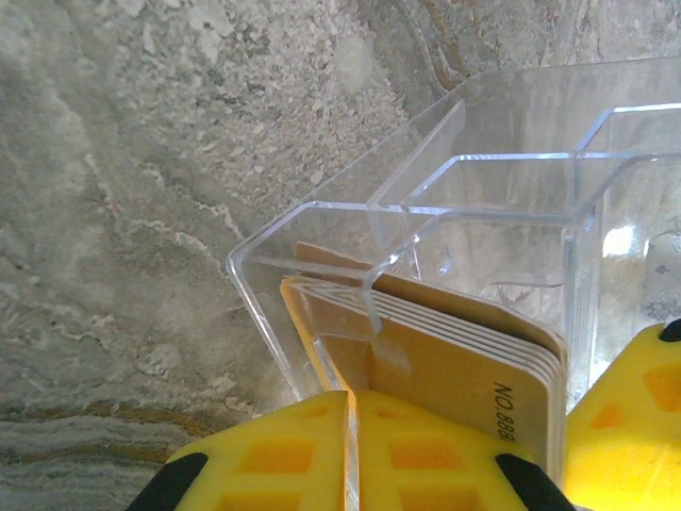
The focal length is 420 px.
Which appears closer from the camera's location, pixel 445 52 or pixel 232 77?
pixel 232 77

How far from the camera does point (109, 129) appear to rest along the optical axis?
0.06 meters

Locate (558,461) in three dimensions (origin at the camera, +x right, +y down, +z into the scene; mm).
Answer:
(35, 34, 69)

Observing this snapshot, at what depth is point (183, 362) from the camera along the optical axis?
0.08 meters

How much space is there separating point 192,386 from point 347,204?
0.05 meters

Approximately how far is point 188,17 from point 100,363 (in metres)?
0.06

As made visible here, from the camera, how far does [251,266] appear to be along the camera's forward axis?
0.276ft

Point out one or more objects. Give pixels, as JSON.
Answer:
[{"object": "clear plastic compartmented box", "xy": [479, 181]}]

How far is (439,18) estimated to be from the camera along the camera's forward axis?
0.11 m

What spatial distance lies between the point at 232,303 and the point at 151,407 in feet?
0.08

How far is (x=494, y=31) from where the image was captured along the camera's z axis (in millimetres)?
135

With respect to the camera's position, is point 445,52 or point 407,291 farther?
point 445,52

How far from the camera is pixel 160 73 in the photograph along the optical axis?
0.212 feet

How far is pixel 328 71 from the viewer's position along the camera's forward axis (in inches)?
3.49

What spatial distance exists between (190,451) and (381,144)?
0.261 feet

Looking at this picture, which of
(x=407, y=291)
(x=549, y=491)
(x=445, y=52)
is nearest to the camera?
(x=549, y=491)

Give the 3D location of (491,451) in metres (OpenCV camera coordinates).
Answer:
(0.022, 0.030, 0.063)

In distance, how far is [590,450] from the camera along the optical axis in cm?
7.7
